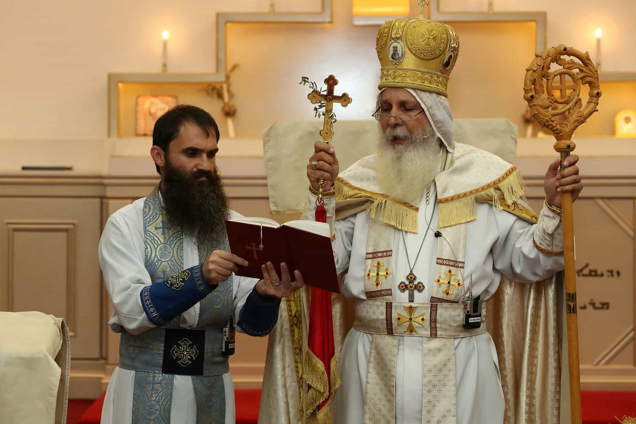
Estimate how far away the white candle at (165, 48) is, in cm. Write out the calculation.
Edges: (165, 30), (165, 72)
Actual size ≈ 37.1 cm
Size in the image = 72 − 30 = 42 px
Focal length ≈ 700 px
Distance = focal length × actual size ÷ size in the image = 700 × 37.1 ÷ 42 = 618.3 cm
